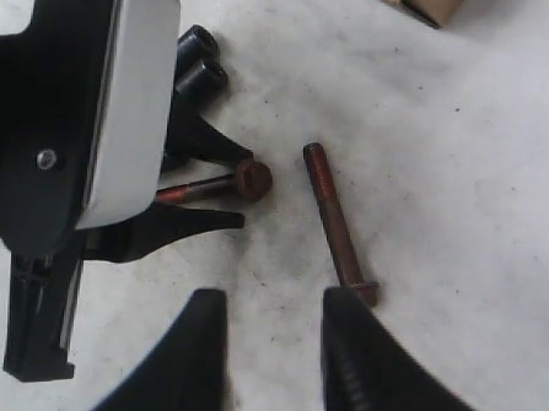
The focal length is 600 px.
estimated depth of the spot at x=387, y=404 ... 79 mm
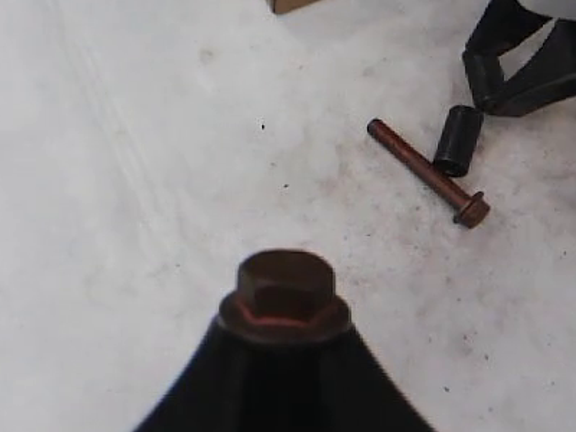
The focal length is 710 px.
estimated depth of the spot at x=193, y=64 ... 385 mm
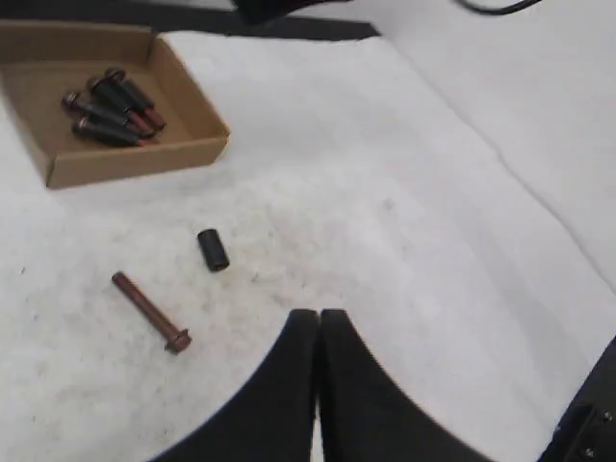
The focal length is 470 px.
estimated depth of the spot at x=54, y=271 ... 329 mm
